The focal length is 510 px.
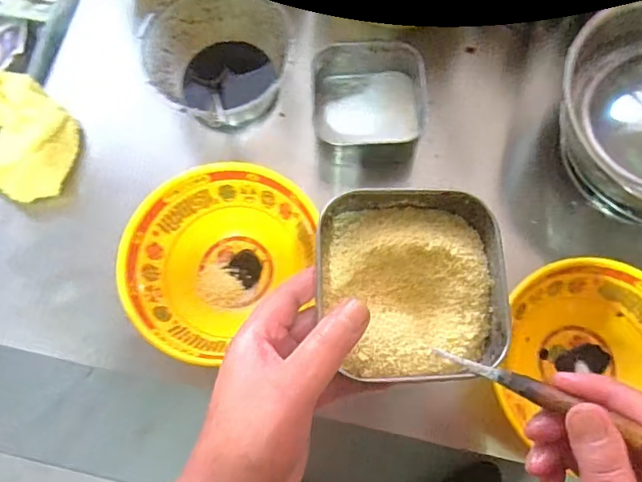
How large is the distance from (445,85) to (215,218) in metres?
0.369

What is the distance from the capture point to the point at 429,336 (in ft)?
0.994

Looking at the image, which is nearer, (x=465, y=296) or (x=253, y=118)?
(x=465, y=296)

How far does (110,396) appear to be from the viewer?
1.298 metres

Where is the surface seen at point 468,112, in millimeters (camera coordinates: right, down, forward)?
(196, -172, 673)

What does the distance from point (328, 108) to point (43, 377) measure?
3.564 ft

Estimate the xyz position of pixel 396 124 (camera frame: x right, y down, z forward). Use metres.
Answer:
(0.076, -0.119, 0.517)

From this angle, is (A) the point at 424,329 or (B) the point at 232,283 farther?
(B) the point at 232,283

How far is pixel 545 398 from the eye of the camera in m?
0.252

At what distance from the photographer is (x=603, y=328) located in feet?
1.491

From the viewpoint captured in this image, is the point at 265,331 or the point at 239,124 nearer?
the point at 265,331

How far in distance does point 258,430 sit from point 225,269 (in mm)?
260

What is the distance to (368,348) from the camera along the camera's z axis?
0.291m

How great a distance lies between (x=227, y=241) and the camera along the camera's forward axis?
50.1 centimetres

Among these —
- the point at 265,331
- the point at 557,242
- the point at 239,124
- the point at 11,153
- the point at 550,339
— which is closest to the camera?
the point at 265,331

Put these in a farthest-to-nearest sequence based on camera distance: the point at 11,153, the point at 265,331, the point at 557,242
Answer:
the point at 557,242 > the point at 11,153 > the point at 265,331

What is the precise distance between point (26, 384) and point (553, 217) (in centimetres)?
123.7

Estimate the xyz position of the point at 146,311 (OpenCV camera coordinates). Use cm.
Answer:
(-14.7, 5.9, 44.2)

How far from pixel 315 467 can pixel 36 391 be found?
0.685 metres

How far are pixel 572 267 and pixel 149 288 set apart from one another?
363 millimetres

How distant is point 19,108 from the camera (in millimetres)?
530

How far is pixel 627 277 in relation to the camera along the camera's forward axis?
1.400 feet

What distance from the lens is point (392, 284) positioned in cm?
31.7
